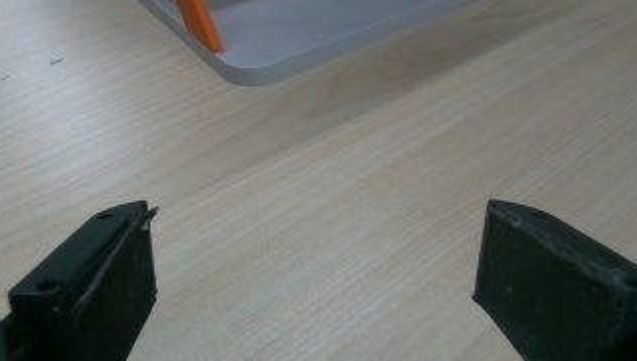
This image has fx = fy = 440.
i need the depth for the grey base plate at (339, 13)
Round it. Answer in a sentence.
From where the picture was taken, the grey base plate at (339, 13) is about 30cm away.

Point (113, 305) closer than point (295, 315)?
Yes

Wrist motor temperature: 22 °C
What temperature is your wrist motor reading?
22 °C

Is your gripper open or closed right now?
It is open.

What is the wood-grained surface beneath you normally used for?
Putting things on, like a tabletop

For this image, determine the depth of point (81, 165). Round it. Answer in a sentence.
Point (81, 165) lies at roughly 20cm from the camera.

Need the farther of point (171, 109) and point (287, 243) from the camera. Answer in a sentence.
From the camera's viewpoint, the farther of point (171, 109) and point (287, 243) is point (171, 109).

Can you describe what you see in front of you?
I see a pale wood-grained surface with my two dark gripper fingers at the lower left and lower right. At the top is part of a flat grey object with a rounded corner, with an orange piece on it. The area between my fingers is empty.

